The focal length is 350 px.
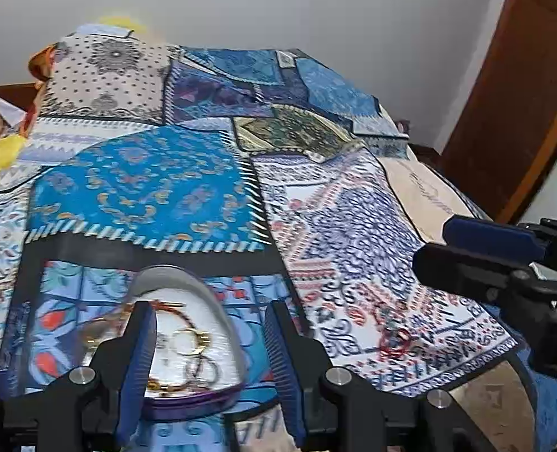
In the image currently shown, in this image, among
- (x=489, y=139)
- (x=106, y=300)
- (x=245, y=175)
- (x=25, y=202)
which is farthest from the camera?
(x=489, y=139)

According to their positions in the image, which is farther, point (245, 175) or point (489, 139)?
point (489, 139)

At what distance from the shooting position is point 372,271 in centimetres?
26.5

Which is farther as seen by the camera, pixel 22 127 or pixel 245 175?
pixel 22 127

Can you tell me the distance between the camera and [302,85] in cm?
79.0

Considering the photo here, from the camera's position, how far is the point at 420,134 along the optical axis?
2.19 meters

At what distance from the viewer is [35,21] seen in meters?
0.96

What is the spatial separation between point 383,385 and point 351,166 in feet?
0.86

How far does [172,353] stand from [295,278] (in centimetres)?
12.1

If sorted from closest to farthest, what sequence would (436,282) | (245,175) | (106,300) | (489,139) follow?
(436,282)
(106,300)
(245,175)
(489,139)

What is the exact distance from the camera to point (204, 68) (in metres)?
0.69

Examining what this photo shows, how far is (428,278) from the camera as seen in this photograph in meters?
0.13

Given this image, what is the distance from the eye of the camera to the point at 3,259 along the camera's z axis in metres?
0.22

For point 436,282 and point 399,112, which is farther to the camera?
point 399,112

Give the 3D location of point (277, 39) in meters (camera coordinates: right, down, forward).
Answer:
(0.029, -0.865, 1.447)

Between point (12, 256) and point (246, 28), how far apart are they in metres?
1.46

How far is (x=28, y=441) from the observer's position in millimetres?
52

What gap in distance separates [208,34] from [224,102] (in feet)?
2.89

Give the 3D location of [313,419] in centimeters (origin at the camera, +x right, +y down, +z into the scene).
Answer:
(1.0, 4.4, 7.0)

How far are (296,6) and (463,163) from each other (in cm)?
143.7

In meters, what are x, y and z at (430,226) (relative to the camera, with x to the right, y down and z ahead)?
(0.181, 0.000, 0.380)

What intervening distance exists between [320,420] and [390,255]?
232 millimetres

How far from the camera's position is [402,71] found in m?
1.78
